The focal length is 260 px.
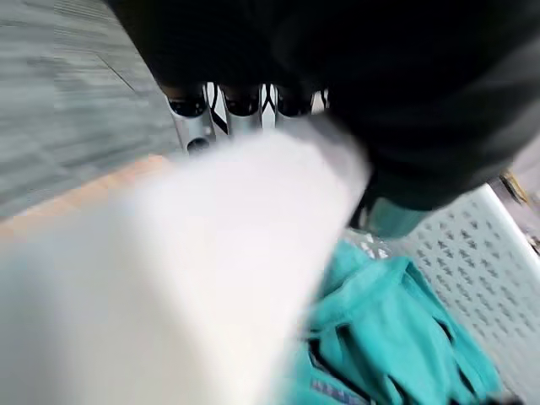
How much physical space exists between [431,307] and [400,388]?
0.271 feet

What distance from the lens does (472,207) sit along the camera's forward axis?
0.198 m

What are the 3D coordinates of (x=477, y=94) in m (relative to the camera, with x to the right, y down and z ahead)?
(0.037, -0.023, 0.048)

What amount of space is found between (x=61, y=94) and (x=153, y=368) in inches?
43.06

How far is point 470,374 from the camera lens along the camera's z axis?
8.07 inches

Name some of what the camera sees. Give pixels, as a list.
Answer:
- teal garment [396,329]

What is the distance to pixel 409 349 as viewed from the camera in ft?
0.584

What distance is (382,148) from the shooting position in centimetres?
6.6

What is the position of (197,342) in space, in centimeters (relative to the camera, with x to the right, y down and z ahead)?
(-1.3, 2.1, 4.5)

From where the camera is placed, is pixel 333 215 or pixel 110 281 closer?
pixel 110 281

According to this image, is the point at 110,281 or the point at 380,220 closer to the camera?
the point at 110,281

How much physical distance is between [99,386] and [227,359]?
1.9 centimetres

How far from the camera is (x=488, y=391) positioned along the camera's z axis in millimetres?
211

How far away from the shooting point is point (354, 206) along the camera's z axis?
7.5 centimetres

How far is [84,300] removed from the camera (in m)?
0.031

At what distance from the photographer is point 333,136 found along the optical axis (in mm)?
69
